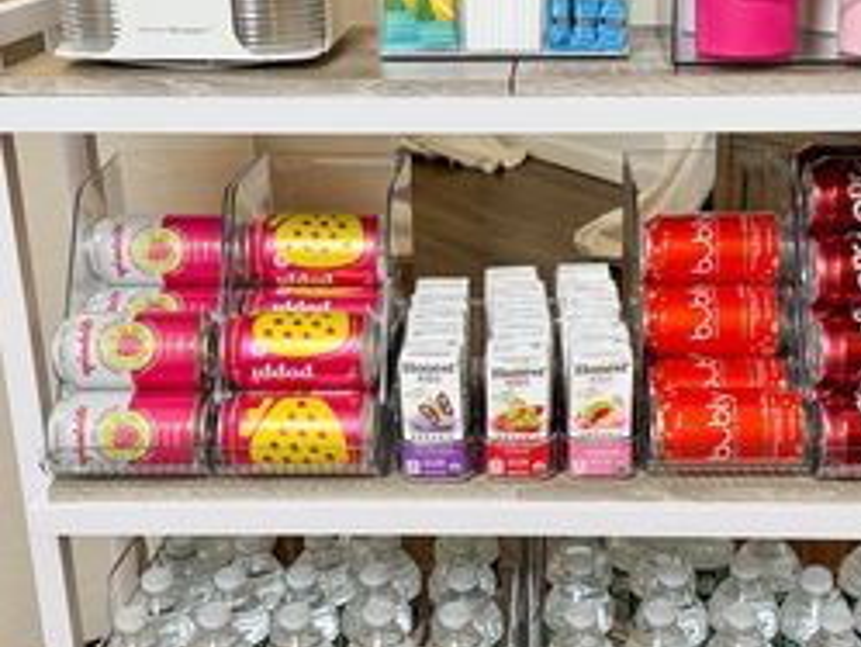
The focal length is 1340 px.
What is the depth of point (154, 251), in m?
1.144
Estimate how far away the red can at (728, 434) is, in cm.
108.9
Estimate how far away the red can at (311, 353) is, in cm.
110.8
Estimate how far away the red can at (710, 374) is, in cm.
111.0
